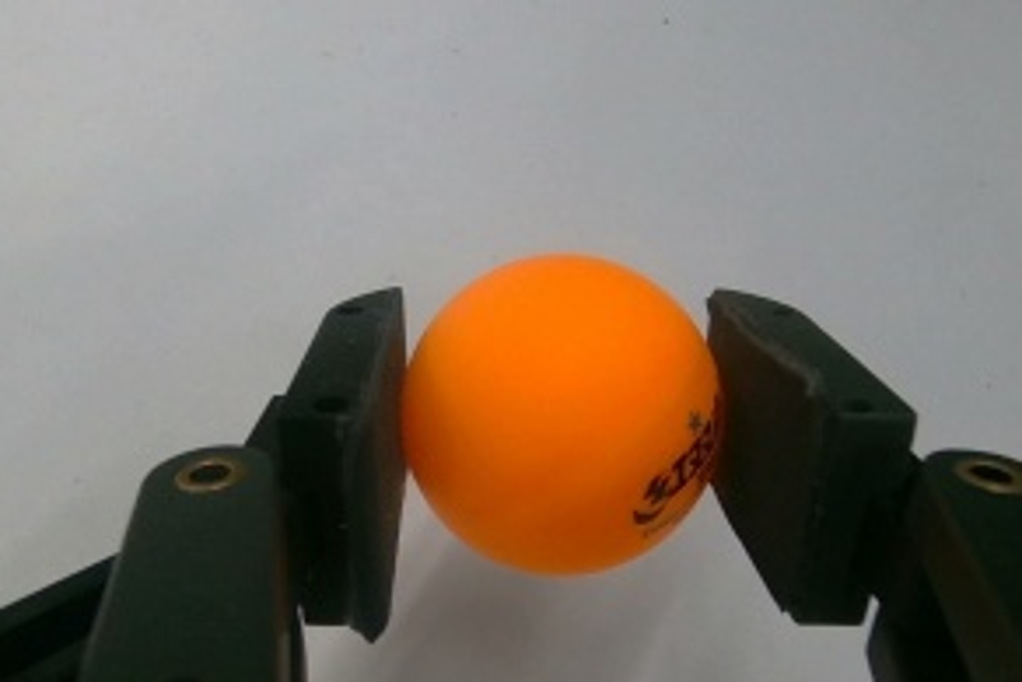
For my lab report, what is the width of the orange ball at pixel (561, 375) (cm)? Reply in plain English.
The real width of the orange ball at pixel (561, 375) is roughly 3.7 cm.
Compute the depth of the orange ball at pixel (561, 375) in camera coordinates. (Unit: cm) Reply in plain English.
Looking through the camera, the orange ball at pixel (561, 375) is about 8.0 cm away.
